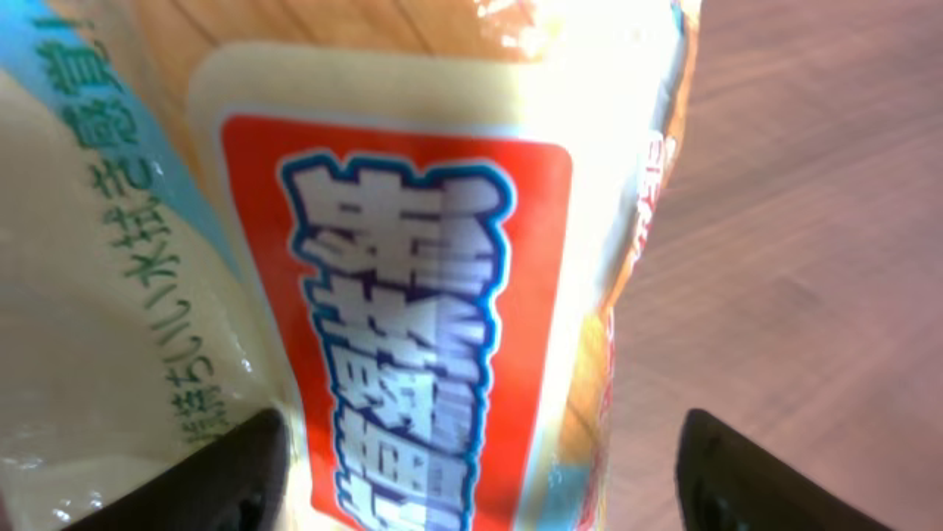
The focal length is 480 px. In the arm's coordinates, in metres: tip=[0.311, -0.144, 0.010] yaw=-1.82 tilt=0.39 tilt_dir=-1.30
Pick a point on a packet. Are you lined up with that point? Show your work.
Packet: at (332, 185)
Going straight down, the gripper lands at: (468, 436)
Offset right in the image ~ -0.023 m
Offset up in the image ~ 0.051 m
Image right, in the arm's axes = (cos(yaw), sin(yaw)) = (cos(-1.82), sin(-1.82)) = (-0.247, -0.969)
Image up, in the arm's axes = (-sin(yaw), cos(yaw)) = (0.969, -0.247)
Move = offset right * image right + offset up * image up = -0.023 * (-0.247, -0.969) + 0.051 * (0.969, -0.247) = (0.055, 0.010) m
Goal = tip + move = (0.311, -0.144) + (0.055, 0.010) = (0.366, -0.134) m
Distance to move = sqrt(0.055**2 + 0.010**2) = 0.056 m
Lined up (within 0.02 m)? 0.056 >= 0.02, so no
